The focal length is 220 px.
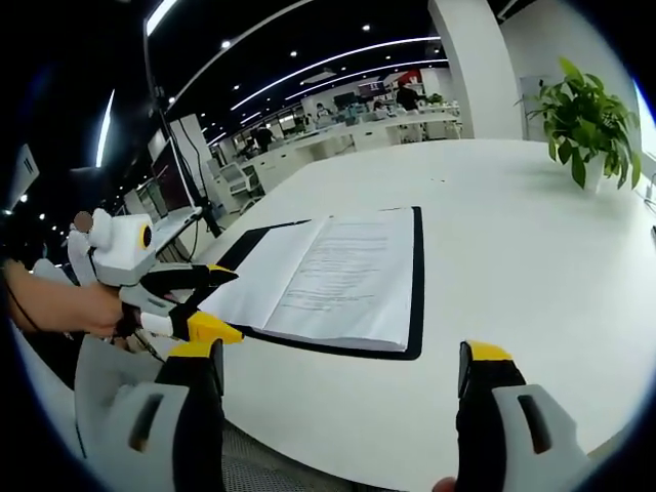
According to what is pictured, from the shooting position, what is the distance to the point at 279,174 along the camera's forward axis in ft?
8.77

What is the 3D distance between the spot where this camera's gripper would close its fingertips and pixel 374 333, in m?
0.10

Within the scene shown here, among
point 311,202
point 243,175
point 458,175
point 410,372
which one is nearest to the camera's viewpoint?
point 410,372

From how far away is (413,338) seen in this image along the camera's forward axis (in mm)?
208

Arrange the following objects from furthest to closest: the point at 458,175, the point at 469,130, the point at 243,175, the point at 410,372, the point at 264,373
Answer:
the point at 243,175 > the point at 469,130 > the point at 458,175 > the point at 264,373 > the point at 410,372

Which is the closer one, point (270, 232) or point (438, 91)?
point (270, 232)

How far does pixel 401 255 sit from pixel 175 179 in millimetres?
666

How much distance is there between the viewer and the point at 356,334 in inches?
8.67

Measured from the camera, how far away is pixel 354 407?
0.17 m

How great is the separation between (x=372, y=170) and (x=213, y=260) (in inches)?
23.25

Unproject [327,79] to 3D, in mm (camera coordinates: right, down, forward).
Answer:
(-260, -4981, 4849)

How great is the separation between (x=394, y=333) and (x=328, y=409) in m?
0.10

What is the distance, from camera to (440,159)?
0.64 meters

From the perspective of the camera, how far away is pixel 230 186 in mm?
3107

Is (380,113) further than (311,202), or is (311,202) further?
(380,113)

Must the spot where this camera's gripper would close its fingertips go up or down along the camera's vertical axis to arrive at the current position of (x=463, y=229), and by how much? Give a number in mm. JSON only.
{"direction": "up", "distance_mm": 98}

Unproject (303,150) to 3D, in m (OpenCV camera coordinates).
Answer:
(-0.441, -1.363, 2.694)

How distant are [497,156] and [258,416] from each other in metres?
0.92

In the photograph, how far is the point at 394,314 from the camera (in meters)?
0.23

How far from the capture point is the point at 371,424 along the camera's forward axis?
14.8cm

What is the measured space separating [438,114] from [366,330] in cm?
314.8

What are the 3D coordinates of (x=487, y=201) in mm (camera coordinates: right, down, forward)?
(316, -103, 365)

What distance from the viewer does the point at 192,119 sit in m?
3.29

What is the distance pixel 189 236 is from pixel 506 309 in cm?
230.1

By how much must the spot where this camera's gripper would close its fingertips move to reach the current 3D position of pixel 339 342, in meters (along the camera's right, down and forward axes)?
(0.000, 0.042, 0.102)

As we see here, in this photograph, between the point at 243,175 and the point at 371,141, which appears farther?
the point at 243,175

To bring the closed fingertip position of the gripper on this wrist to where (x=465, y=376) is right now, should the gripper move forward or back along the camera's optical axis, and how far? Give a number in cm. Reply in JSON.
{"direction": "back", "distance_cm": 5.4}
